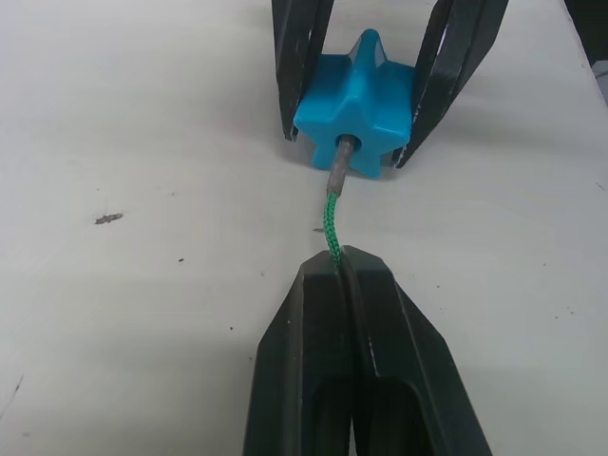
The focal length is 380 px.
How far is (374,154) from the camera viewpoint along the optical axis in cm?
10.3

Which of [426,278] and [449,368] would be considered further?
[426,278]

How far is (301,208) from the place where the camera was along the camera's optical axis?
107mm

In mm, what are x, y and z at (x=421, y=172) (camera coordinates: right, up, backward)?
(37, 17, -118)

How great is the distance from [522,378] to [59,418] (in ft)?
0.338

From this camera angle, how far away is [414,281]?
9.8 cm

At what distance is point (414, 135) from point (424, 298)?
4.4cm

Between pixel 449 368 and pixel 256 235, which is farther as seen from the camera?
pixel 256 235

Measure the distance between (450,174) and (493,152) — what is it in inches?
0.71

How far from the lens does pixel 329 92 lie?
10.2 centimetres

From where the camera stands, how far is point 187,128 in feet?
0.396

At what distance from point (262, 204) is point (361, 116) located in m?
0.036

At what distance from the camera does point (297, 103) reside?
10.2 cm

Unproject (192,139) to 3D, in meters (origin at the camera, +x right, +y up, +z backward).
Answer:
(-0.036, 0.028, -0.119)

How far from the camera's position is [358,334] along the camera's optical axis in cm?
6.6

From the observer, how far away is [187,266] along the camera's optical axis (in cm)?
9.6

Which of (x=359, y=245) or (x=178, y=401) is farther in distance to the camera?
(x=359, y=245)
